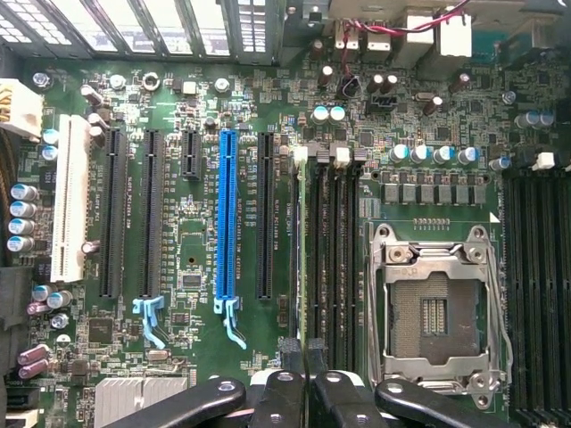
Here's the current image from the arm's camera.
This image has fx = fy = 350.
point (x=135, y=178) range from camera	195 mm.
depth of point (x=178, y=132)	199 mm.
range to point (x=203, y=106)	201 mm.
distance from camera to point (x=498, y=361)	196 mm.
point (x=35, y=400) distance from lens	181 mm.
